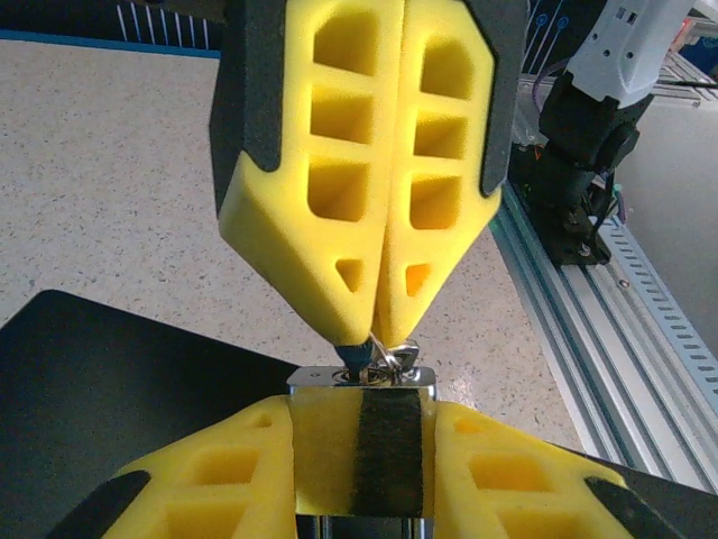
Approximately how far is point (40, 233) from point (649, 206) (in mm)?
672

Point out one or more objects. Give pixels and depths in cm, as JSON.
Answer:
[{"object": "padlock", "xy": [359, 449], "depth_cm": 8.3}, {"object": "key", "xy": [355, 355], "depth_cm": 8.8}]

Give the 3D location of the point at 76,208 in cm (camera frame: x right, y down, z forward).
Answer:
(-25.9, -5.6, 39.8)

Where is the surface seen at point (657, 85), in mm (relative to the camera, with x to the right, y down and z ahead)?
(549, -336, 792)

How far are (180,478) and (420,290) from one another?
0.164ft

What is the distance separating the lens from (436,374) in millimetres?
349

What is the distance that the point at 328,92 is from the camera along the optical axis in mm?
70

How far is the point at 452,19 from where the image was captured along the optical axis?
76 mm

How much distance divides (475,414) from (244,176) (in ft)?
0.20

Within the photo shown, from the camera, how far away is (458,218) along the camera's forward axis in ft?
0.27

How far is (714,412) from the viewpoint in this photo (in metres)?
0.37

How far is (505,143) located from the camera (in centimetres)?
8.5

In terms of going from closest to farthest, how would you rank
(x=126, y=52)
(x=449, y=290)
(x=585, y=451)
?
1. (x=585, y=451)
2. (x=449, y=290)
3. (x=126, y=52)

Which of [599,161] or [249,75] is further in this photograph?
[599,161]

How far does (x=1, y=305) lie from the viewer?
32.6 cm

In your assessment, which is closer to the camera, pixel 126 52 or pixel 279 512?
pixel 279 512

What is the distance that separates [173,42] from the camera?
623 millimetres

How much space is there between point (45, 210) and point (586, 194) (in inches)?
21.69
